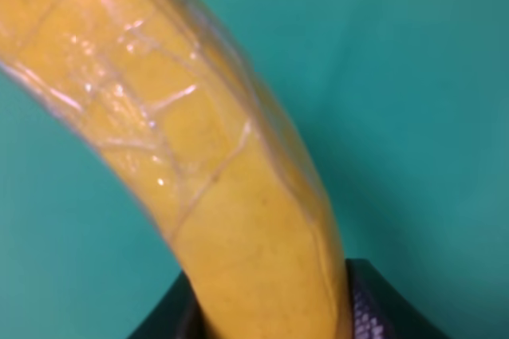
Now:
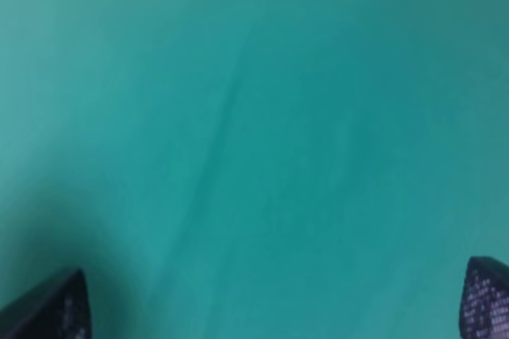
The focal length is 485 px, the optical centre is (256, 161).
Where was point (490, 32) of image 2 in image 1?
out of view
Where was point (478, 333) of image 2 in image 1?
on the gripper
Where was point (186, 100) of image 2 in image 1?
[269, 65]
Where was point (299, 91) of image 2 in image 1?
[445, 54]
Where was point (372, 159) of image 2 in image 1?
out of view
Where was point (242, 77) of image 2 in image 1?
[357, 31]
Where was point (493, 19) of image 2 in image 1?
out of view
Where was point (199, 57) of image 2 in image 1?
out of view
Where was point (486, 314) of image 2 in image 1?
on the gripper
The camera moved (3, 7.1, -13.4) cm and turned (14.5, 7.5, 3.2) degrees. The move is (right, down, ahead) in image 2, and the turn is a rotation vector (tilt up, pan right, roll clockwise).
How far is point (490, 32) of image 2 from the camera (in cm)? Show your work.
Match in image 1: out of view, so can't triangulate
Estimated depth ≈ 44.6 cm
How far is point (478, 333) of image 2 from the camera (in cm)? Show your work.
Match in image 1: it moves with the camera, so can't triangulate
Estimated depth ≈ 11.8 cm
